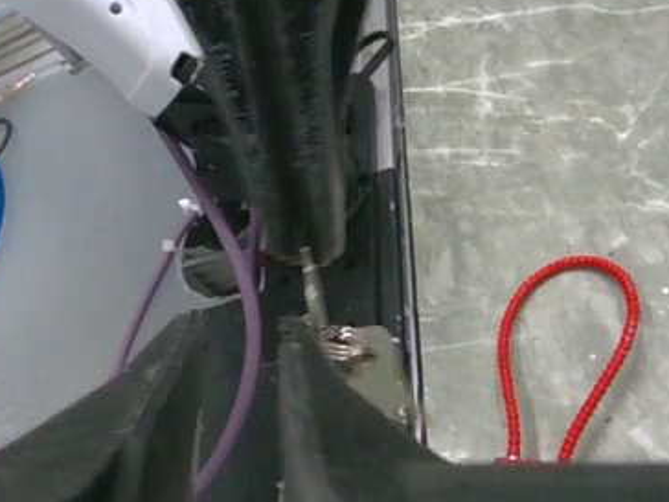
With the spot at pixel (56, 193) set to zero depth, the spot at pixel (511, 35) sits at -12.3 centimetres.
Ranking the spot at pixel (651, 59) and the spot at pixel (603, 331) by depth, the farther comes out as the spot at pixel (651, 59).
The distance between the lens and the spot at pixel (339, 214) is 14.4 centimetres.
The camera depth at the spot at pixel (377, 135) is 50.7 centimetres.
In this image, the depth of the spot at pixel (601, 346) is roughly 37.3 centimetres.
